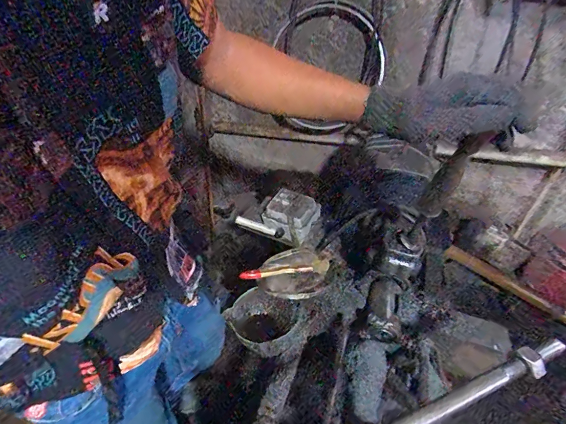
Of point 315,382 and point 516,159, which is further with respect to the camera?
point 516,159

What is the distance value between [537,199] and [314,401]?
1.261 m

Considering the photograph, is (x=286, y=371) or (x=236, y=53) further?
(x=286, y=371)

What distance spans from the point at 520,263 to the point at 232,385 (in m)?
1.379

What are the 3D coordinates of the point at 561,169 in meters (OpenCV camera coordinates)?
(1.006, -0.153, 1.265)

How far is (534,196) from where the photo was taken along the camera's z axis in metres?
1.364

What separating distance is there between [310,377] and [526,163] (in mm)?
1181

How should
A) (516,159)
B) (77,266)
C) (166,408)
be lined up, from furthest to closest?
(516,159) > (166,408) > (77,266)

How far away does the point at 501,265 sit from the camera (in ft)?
4.888

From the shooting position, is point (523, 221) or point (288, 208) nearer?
point (288, 208)

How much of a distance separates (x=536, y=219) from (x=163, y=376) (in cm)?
149.4

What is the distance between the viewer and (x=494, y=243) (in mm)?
1463

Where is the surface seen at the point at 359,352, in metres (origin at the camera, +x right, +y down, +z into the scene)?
(0.143, 0.263, 0.654)

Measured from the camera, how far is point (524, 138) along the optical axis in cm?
133.9

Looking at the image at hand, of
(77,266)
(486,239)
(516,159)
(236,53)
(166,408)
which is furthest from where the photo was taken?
(486,239)

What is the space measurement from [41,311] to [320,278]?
497 mm

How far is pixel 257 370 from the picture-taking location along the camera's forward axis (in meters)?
0.651

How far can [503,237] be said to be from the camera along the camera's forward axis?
1.460 meters

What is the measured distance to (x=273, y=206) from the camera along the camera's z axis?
2.986 feet

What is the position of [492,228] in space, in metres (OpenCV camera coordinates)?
(0.880, 0.071, 1.471)

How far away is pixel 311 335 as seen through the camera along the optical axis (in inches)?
26.25

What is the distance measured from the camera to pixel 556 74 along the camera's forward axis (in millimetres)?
1149

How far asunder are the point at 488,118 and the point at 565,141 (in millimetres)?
965
